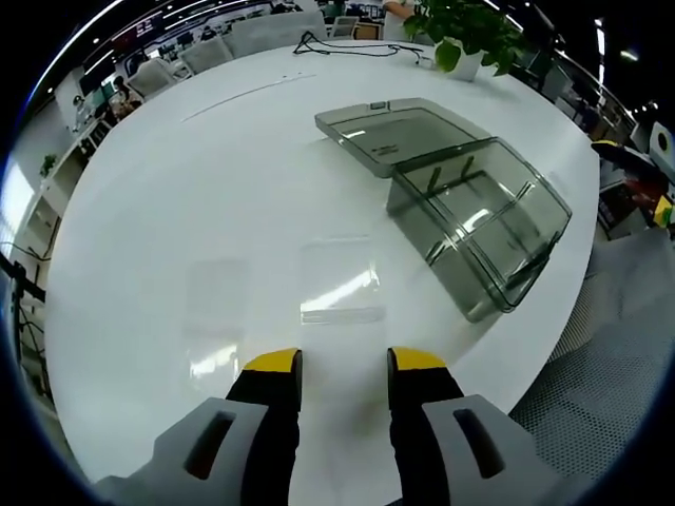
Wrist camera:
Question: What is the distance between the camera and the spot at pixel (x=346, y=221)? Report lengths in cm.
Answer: 16.7

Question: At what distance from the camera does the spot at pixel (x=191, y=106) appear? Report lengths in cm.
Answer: 32.0

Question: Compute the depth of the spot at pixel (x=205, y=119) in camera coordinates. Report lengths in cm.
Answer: 27.1

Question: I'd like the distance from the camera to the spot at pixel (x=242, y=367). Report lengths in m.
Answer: 0.115

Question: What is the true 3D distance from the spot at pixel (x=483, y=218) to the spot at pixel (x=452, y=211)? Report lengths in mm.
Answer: 33

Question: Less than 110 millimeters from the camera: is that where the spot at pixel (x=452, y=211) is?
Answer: no

